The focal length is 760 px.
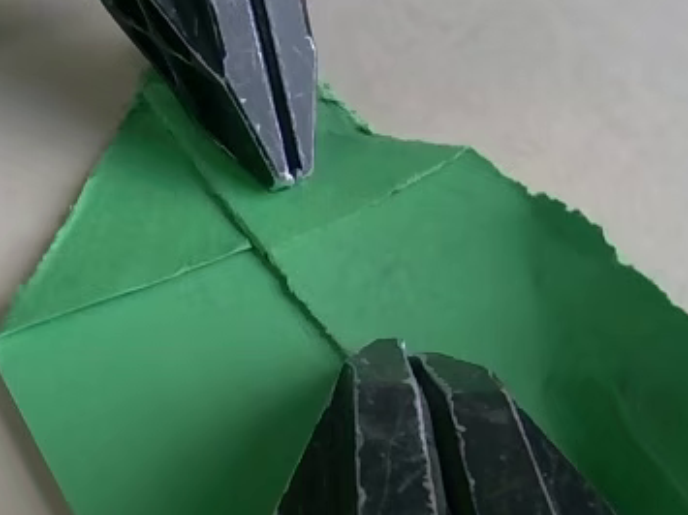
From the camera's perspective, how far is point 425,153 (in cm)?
13.3

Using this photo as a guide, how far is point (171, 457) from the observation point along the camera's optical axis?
0.097 m

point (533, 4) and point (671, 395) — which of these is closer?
point (671, 395)

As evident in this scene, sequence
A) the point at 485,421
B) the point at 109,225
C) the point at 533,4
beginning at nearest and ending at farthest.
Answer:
the point at 485,421
the point at 109,225
the point at 533,4

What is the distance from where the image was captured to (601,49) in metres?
0.149

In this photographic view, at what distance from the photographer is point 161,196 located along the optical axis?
12.4 cm

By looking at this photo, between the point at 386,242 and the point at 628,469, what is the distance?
5.0 centimetres

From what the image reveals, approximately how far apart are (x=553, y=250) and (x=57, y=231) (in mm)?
78

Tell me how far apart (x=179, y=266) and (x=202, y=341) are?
13 mm

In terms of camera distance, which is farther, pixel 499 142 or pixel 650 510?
pixel 499 142

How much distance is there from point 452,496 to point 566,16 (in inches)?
4.67

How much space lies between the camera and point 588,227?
122 millimetres

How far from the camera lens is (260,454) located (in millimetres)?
99

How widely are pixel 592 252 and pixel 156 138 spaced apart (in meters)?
0.075

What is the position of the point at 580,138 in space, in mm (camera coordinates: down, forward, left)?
(-21, 133, -42)

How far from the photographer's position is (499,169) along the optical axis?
13.1 centimetres

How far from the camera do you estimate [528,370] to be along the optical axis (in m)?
0.109

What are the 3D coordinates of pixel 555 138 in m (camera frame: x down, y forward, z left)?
(-0.021, 0.133, -0.037)

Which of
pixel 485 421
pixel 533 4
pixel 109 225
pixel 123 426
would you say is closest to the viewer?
pixel 485 421

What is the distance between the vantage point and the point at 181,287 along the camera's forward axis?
11.4 centimetres

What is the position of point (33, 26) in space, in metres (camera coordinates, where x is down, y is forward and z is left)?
(-0.043, 0.144, 0.058)

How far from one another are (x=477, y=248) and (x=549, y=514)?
0.064 metres

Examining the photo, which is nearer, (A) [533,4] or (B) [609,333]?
(B) [609,333]
